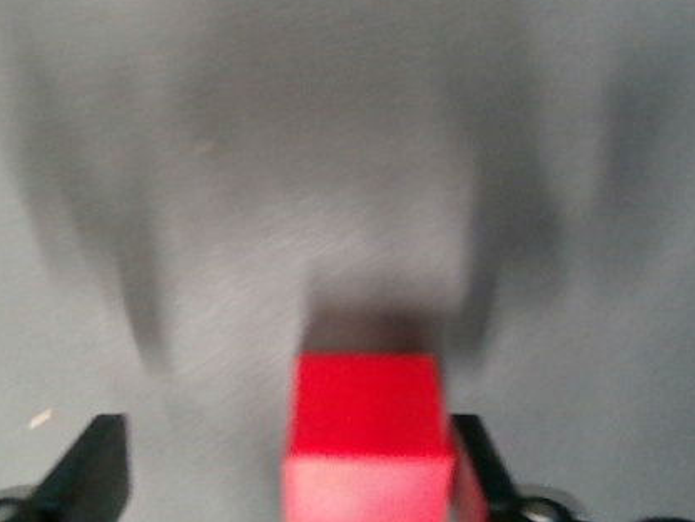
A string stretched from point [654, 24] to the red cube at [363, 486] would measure 11 centimeters.
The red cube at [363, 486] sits 13 centimeters from the camera.
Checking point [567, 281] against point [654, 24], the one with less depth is point [654, 24].
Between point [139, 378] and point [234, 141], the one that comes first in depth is point [234, 141].
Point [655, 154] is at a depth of 14 centimeters.
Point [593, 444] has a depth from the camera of 18 centimeters.
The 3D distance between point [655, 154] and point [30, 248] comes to 14 centimeters.
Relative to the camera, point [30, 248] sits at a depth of 15 centimeters.
